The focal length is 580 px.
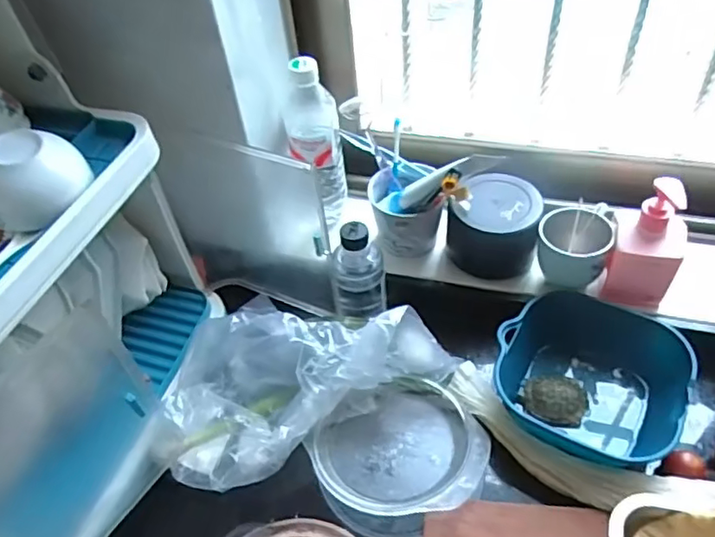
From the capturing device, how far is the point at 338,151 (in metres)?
0.71

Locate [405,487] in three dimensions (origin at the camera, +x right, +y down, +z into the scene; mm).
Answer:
(48, 220, 581)

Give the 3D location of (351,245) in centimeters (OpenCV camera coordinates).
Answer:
(-0.7, -2.5, 62.3)

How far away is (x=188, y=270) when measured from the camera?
28.15 inches

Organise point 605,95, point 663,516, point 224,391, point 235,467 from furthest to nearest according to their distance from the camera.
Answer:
point 605,95 > point 224,391 > point 235,467 > point 663,516

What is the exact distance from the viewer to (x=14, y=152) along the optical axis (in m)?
0.45

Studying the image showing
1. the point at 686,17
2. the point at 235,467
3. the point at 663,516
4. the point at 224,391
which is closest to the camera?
the point at 663,516

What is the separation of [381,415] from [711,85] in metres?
0.62

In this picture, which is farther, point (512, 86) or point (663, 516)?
point (512, 86)

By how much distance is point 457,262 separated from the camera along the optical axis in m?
0.72

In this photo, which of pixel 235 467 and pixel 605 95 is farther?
pixel 605 95

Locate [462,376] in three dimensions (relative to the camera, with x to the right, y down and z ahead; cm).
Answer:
(11.6, 11.8, 63.3)

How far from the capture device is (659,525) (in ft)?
1.62

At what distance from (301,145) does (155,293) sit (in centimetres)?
24.8

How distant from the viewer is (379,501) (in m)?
0.56

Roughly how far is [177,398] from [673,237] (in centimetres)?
54.9

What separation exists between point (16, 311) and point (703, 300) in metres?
0.98

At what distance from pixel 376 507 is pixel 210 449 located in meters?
0.20

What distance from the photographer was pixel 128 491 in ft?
1.89

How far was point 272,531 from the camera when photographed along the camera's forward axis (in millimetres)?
520

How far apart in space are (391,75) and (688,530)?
67.8 cm

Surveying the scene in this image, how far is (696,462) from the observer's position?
548 mm

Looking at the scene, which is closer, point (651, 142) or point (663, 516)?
point (663, 516)
